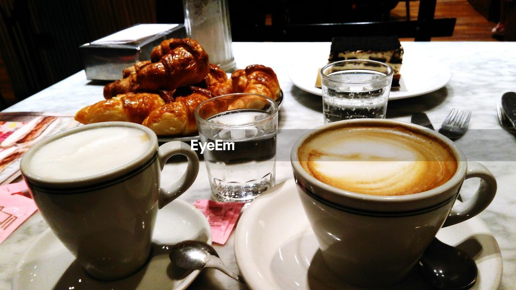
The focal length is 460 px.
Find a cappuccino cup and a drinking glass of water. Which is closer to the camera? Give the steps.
Cappuccino cup: at (381, 194), depth ≈ 25.2 cm
Drinking glass of water: at (238, 145), depth ≈ 36.9 cm
Compare the depths: 25.2 < 36.9
Answer: cappuccino cup
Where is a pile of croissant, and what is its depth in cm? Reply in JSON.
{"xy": [176, 89], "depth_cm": 48.9}
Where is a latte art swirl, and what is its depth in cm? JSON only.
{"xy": [378, 160], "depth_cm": 27.9}
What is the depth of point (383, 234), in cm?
24.9
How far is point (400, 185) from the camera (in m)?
0.259
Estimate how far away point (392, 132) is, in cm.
30.0
